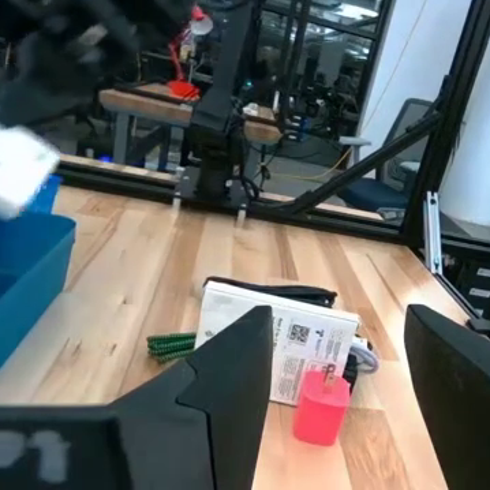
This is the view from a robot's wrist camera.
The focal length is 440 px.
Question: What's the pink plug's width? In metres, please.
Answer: From the image, the width of the pink plug is estimated at 0.034 meters.

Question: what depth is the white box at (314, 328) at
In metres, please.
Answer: From the viewpoint of this photo, the white box at (314, 328) is 0.333 meters away.

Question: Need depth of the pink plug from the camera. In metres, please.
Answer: In this image, the depth of the pink plug is roughly 0.311 meters.

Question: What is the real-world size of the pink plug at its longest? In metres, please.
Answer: The estimate for the length of the pink plug is 0.056 meters.

